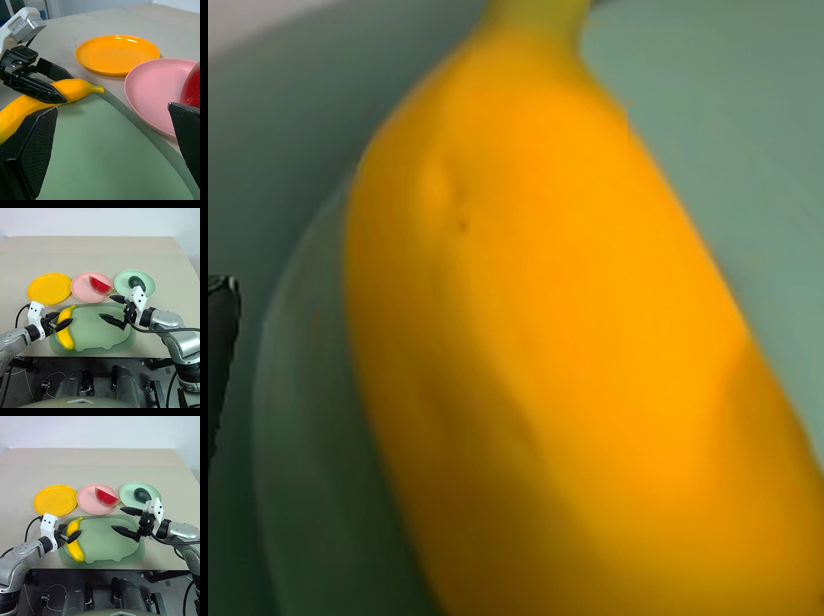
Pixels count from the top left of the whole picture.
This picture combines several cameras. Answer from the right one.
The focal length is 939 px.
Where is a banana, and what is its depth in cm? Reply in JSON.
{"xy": [628, 432], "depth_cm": 8.2}
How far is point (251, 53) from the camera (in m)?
0.138
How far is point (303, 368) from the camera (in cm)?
10.9
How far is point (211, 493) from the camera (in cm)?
10.3
